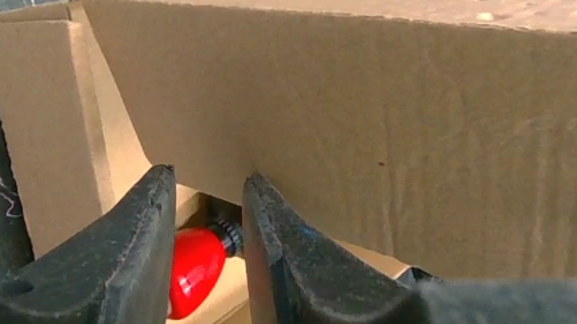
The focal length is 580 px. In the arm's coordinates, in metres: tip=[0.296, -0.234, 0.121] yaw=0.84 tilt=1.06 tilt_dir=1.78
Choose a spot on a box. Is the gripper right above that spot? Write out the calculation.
Box: pixel (505, 97)
Spot straight below the gripper: (90, 155)
Error right in the picture ≈ 0.001 m
Error up in the picture ≈ 0.025 m
Picture right, in the arm's axes = (cos(yaw), sin(yaw)) = (cos(0.84), sin(0.84)) = (0.667, 0.745)
Picture up, in the arm's axes = (-sin(yaw), cos(yaw)) = (-0.745, 0.667)
Move = error right × picture right + error up × picture up = 0.001 × (0.667, 0.745) + 0.025 × (-0.745, 0.667) = (-0.018, 0.017) m
Target = tip + move = (0.296, -0.234) + (-0.018, 0.017) = (0.278, -0.217) m
Distance to move = √((-0.018)² + 0.017²) = 0.025 m
Lined up (within 0.02 m)? 0.025 ≥ 0.02, so no
